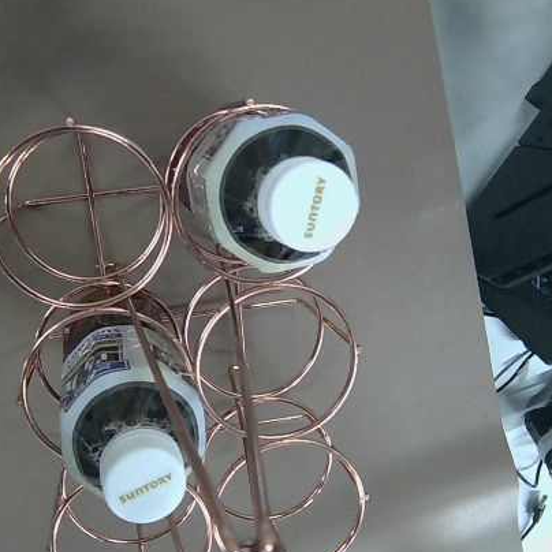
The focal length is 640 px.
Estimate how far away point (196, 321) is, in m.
0.445
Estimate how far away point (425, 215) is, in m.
0.449
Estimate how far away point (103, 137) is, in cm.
39.8
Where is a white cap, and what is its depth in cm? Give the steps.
Location: (310, 198)
Opposite edges: (262, 181), (352, 225)
Size in pixels = √((352 − 262)² + (225 − 181)²) = 100 px
Actual size ≈ 3.9 cm
Depth = focal length × actual size / size in pixels = 640 × 3.9 / 100 = 25.0 cm
